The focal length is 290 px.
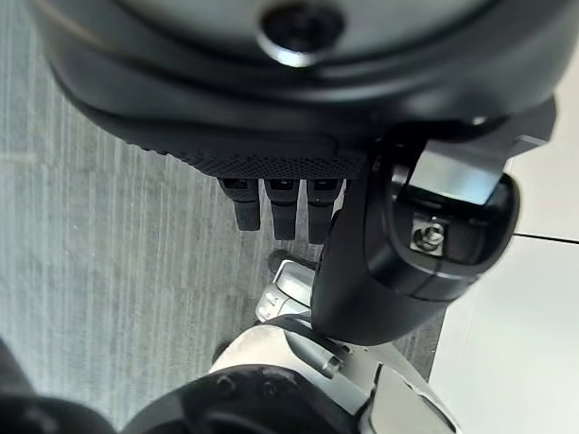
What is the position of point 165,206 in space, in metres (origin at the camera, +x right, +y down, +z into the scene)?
(-0.255, -0.020, 0.613)

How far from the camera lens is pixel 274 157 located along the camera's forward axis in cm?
8.0

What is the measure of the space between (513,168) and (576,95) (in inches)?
4.88

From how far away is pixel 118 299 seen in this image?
643 mm

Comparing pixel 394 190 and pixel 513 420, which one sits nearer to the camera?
pixel 394 190

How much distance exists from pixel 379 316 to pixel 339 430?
4.6 centimetres

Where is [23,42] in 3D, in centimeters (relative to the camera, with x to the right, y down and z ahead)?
(-53.7, -35.3, 61.7)

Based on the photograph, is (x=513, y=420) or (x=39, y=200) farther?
(x=39, y=200)

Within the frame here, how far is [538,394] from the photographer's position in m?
0.31

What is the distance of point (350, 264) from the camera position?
0.08 metres

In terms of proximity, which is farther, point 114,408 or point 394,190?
point 114,408

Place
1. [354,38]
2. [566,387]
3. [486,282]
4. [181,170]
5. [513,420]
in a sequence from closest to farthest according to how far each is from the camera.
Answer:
[354,38], [566,387], [513,420], [486,282], [181,170]

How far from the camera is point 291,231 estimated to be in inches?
6.96

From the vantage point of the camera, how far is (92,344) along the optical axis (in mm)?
659

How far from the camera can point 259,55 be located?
4.9 centimetres

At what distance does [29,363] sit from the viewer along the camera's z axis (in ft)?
2.22

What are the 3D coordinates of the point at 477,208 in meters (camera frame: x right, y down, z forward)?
(0.045, -0.002, 0.066)

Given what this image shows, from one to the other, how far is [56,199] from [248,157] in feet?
2.39

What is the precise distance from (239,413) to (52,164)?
0.73m

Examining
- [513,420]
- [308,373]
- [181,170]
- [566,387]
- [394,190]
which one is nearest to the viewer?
[394,190]

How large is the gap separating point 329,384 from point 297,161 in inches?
3.48

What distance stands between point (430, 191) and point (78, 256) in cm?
75.4

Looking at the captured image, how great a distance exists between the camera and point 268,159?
81 millimetres
